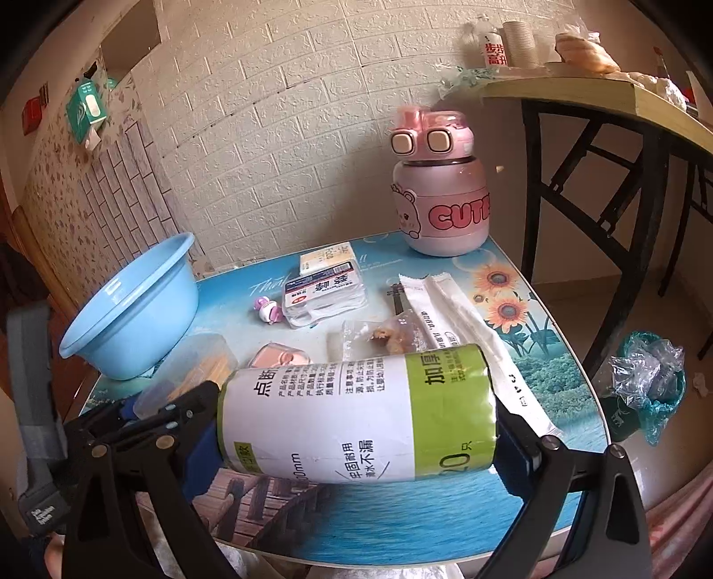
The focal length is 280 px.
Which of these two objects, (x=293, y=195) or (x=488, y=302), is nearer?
(x=488, y=302)

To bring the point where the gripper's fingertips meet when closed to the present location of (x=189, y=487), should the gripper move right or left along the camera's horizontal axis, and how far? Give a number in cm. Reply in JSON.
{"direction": "left", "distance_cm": 5.0}

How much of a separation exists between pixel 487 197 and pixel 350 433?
26.3 cm

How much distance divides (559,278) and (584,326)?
205 mm

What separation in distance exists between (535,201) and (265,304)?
2.167 feet

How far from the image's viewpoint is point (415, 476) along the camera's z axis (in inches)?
2.95

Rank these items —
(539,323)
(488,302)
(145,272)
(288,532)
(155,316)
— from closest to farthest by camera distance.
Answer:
(288,532) < (539,323) < (488,302) < (155,316) < (145,272)

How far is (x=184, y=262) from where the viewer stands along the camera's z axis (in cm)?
27.9

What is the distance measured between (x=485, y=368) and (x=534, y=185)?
0.657m

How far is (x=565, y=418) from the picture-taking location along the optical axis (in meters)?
0.118

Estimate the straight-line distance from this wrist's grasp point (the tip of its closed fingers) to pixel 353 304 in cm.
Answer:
12.5

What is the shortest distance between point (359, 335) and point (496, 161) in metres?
0.671

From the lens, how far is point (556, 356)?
0.153 m

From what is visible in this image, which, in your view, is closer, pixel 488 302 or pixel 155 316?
pixel 488 302

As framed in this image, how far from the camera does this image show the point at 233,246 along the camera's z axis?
0.850 meters

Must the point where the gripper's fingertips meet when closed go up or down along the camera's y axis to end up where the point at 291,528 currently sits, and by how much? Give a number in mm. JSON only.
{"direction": "down", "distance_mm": 87}

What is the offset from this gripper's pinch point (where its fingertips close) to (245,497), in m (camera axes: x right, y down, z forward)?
(-0.071, 0.083, 0.000)

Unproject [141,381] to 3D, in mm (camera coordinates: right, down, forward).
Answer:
(-259, 91, 241)

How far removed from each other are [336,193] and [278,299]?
0.514 metres

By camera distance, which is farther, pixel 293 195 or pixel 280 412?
pixel 293 195

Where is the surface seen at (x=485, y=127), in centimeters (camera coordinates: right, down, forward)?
(32.9, -46.2, 53.6)

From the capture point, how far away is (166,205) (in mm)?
747

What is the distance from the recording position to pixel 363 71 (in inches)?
18.92

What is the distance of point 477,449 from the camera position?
0.070 meters

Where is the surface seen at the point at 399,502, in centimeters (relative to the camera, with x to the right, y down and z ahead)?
(2.2, 10.3, 11.5)

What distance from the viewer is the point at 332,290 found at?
0.784 ft

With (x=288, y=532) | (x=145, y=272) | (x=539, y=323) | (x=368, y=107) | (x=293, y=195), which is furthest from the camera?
(x=293, y=195)
